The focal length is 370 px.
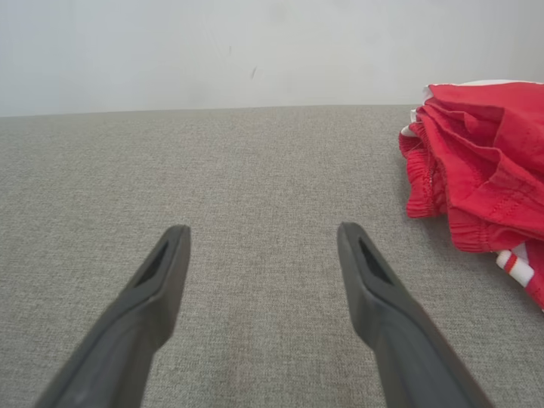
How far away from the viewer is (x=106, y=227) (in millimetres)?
238

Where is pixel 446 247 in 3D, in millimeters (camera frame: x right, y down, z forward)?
(98, 24, 206)

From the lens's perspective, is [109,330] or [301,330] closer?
[109,330]

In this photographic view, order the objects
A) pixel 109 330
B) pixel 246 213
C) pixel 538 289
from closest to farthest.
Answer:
pixel 109 330 → pixel 538 289 → pixel 246 213

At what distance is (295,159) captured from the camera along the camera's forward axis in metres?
0.29

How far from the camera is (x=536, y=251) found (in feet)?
0.56

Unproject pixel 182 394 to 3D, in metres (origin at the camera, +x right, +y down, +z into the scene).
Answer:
(-0.038, 0.081, 0.153)

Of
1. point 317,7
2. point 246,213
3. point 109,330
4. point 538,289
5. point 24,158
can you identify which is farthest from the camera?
point 317,7

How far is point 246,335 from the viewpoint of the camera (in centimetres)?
17.2

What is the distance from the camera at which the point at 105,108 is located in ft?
2.03

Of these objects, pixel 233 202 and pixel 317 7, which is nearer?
pixel 233 202

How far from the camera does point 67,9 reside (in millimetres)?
546

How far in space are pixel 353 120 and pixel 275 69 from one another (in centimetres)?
24.1

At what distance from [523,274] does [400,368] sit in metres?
0.14

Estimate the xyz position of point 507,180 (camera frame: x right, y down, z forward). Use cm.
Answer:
(10.2, -1.0, 15.8)

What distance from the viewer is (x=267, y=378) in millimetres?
156

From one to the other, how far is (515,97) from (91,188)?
29.3 centimetres

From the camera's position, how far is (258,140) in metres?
0.33

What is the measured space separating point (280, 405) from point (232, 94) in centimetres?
51.0

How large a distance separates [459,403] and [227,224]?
0.19 metres

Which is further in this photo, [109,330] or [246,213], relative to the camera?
[246,213]

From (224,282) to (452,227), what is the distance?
0.12 m

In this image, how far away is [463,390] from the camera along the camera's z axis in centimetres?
6.0
